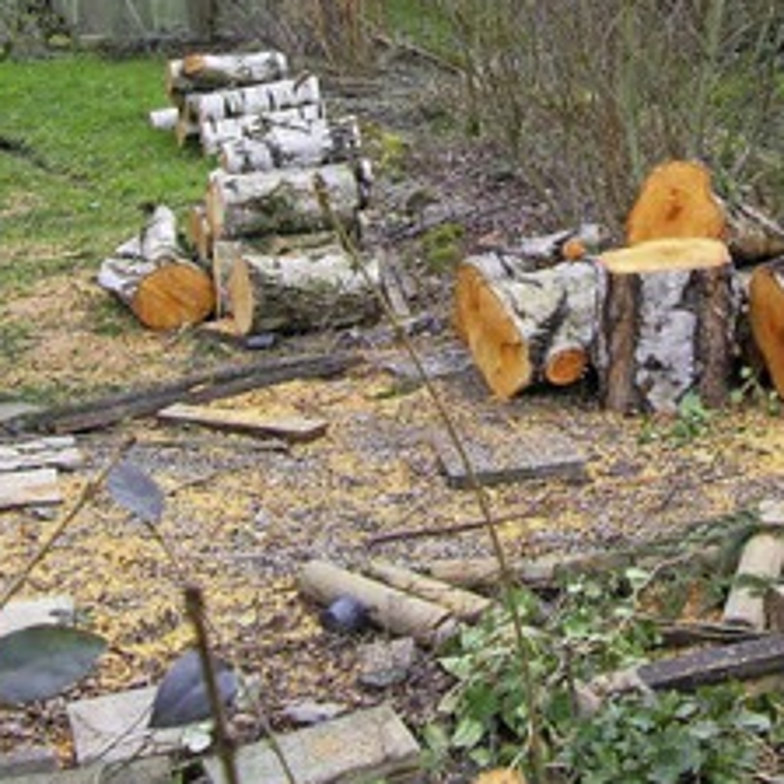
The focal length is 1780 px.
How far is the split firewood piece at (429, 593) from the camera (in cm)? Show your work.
Edge pixels: (365, 566), (487, 612)
True size ≈ 34.4 cm
Apparent size = sqrt((487 - 365)^2 + (612 - 566)^2) = 130 px
Depth = focal length * true size / apparent size = 1780 * 34.4 / 130 = 471.0 cm
